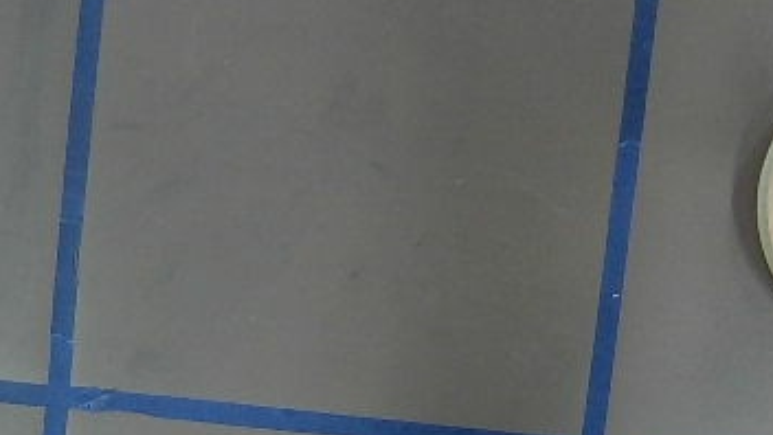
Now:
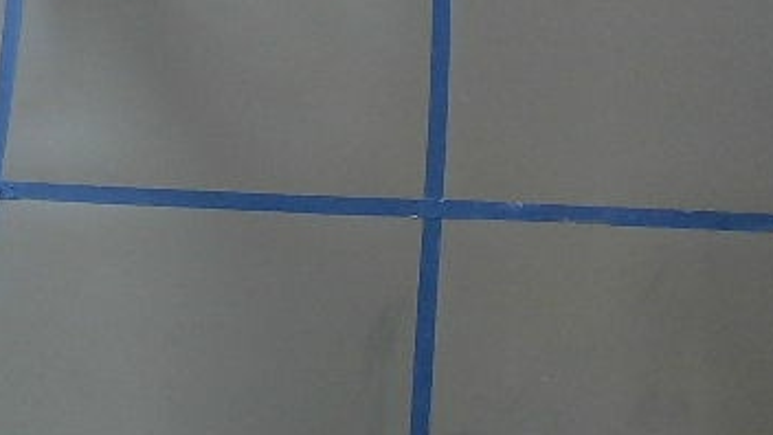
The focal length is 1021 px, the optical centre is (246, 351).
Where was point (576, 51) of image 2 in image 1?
out of view
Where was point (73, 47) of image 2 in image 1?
out of view
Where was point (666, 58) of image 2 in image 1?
out of view
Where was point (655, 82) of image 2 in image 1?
out of view
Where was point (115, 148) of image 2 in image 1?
out of view
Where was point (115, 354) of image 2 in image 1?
out of view
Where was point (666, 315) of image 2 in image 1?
out of view
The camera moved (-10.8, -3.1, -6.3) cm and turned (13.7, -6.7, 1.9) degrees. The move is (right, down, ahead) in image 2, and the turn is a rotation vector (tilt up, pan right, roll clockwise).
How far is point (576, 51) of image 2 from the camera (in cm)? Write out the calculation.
Match in image 1: out of view, so can't triangulate
Depth by eye ≈ 54.0 cm
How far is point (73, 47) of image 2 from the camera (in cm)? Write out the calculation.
Match in image 1: out of view, so can't triangulate
Depth by eye ≈ 57.2 cm
